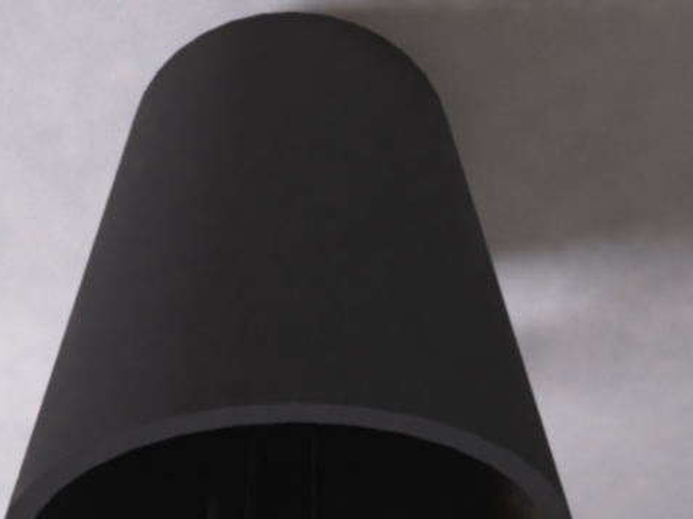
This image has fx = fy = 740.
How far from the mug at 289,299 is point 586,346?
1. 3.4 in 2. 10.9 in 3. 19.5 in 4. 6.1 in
4. 6.1 in
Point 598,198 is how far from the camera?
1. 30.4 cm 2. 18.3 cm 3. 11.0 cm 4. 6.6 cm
2. 18.3 cm
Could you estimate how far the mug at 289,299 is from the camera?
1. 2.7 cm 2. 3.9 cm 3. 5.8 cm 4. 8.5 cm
4. 8.5 cm
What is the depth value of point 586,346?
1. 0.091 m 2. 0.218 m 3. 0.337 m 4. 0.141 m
2. 0.218 m
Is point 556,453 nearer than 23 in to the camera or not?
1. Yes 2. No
1. Yes
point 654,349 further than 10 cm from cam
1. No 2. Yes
2. Yes
